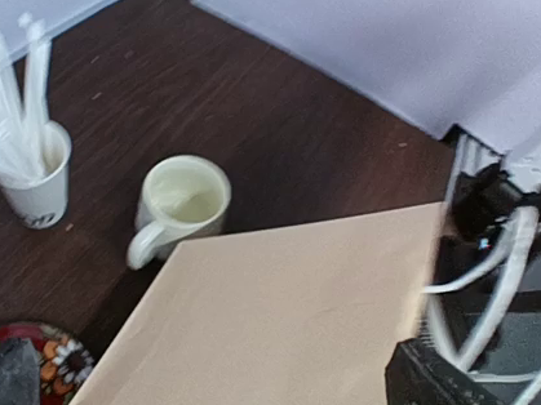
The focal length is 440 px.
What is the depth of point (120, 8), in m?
0.797
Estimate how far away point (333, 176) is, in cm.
62.0
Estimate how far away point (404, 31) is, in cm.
70.6
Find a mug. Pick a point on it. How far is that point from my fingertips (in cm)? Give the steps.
Where the fingertips would meet: at (214, 369), depth ≈ 9.3 cm
Mug: at (187, 192), depth ≈ 51.7 cm
Ahead = object depth − fingertip depth = 51.7 − 9.3 = 42.4 cm
Right of the fingertips ≈ -2.7 cm
Down from the fingertips ≈ 0.5 cm
Distance = √(ahead² + right² + down²) = √(42.4² + (-2.7)² + 0.5²) = 42.5 cm
